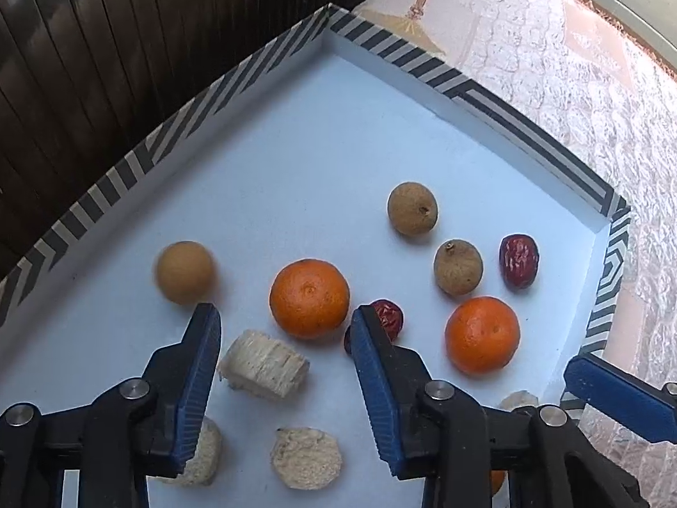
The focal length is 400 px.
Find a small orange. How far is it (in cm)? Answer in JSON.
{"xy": [308, 291], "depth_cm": 14.7}
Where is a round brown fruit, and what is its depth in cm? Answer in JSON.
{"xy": [411, 201], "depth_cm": 17.1}
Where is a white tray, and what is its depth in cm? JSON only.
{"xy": [283, 164], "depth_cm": 20.2}
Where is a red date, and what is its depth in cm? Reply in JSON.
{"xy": [517, 253], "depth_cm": 16.7}
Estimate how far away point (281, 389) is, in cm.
13.0
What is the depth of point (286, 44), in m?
0.205
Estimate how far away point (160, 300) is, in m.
0.168
